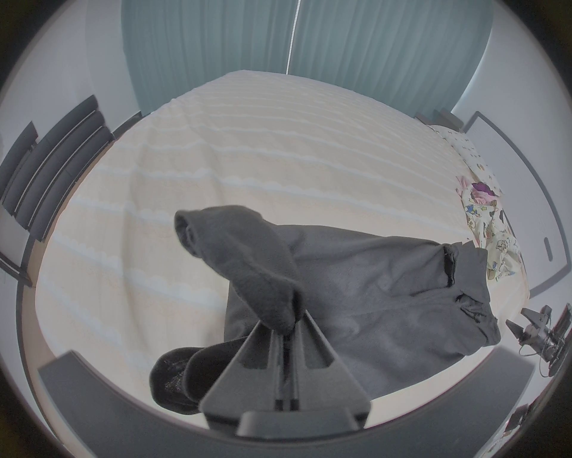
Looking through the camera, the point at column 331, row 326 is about 0.13 m away.
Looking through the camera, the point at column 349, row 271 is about 0.15 m away.
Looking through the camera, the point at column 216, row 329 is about 0.11 m away.
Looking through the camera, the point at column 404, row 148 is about 0.38 m away.
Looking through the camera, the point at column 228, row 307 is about 0.12 m away.
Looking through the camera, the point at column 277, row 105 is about 0.37 m away.
